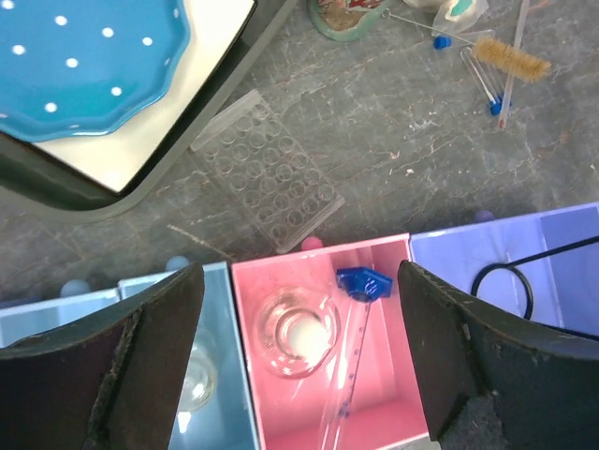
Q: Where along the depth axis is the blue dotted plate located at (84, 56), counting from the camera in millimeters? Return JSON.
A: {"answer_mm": 283}
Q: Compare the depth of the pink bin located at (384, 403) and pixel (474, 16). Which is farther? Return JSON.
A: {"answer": "pixel (474, 16)"}
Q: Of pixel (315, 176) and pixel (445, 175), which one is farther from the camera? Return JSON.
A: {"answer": "pixel (445, 175)"}
